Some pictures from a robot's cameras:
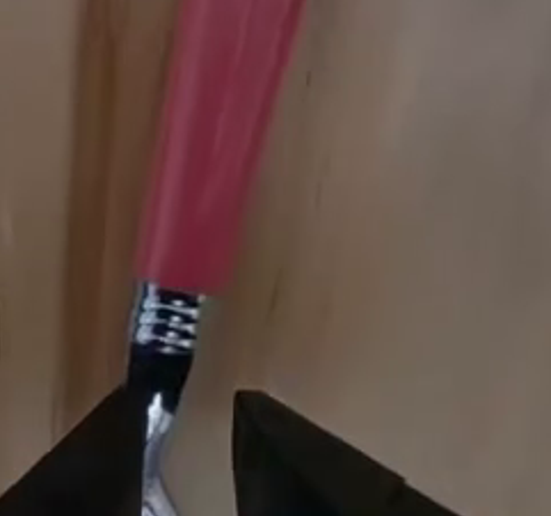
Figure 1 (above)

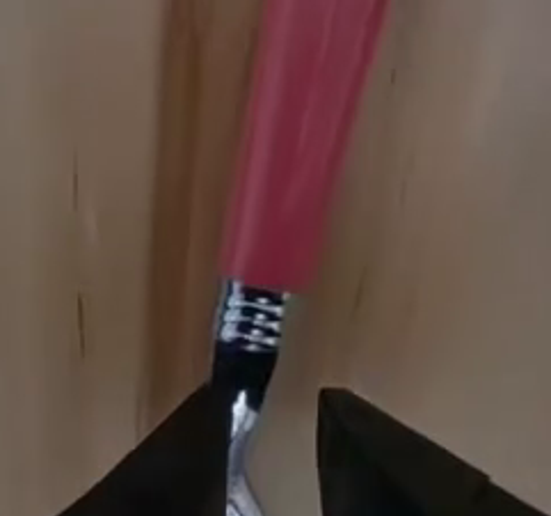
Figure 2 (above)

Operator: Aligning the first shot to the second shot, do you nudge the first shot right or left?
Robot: Right
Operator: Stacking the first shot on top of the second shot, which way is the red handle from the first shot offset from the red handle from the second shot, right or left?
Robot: Left
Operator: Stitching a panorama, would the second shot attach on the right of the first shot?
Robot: No
